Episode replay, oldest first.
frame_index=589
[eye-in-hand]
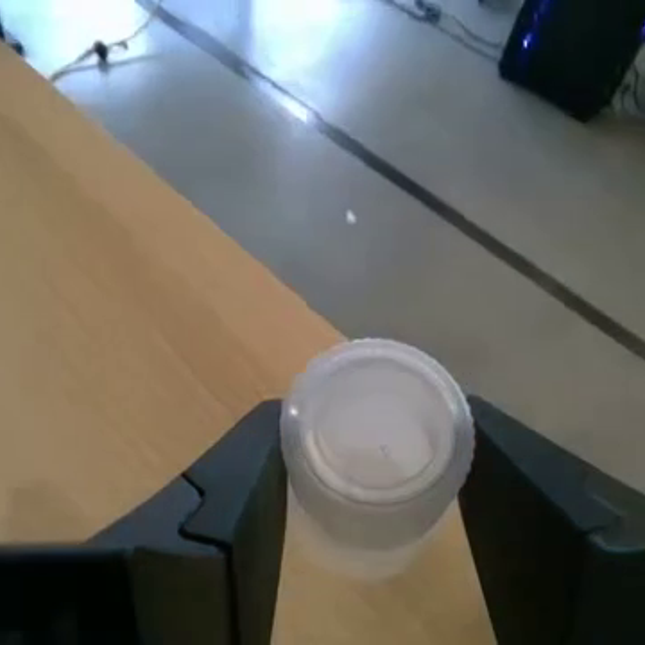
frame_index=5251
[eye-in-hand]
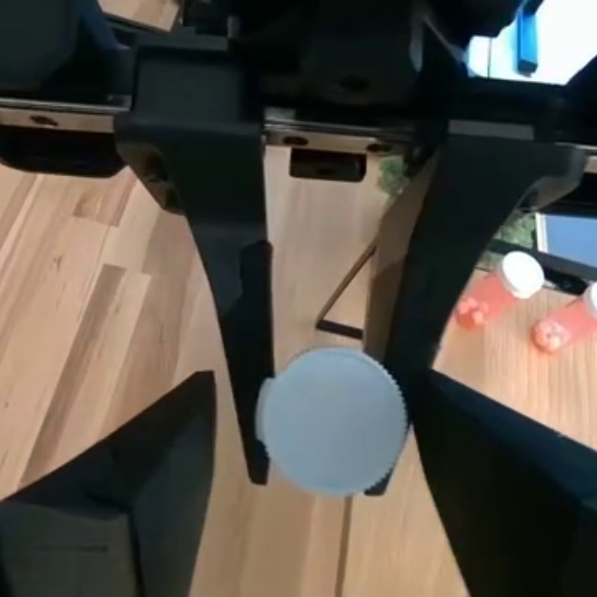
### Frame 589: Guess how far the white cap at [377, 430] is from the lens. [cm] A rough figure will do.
9

